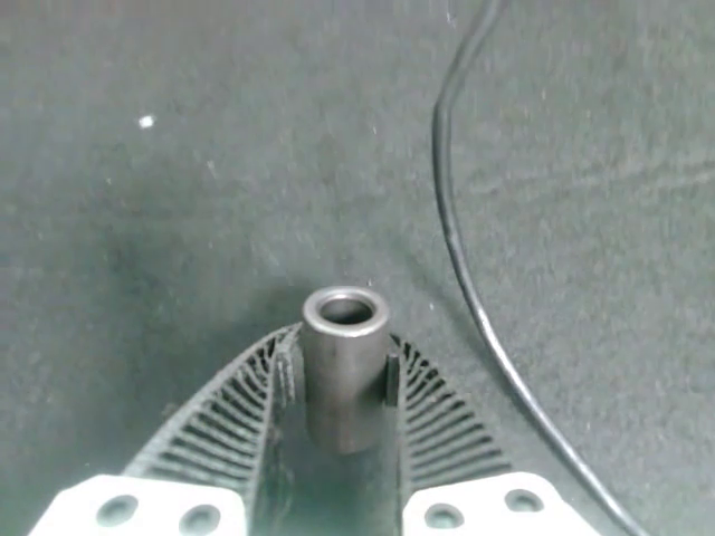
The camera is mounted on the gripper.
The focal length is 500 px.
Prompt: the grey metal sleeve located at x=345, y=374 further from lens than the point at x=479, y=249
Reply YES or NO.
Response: NO

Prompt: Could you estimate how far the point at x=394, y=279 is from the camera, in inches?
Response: 6.3 in

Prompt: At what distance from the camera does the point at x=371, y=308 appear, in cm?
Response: 11.8 cm

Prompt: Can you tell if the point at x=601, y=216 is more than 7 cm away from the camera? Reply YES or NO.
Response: YES

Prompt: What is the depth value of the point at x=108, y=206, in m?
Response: 0.181 m

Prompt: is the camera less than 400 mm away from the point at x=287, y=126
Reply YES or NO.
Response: YES

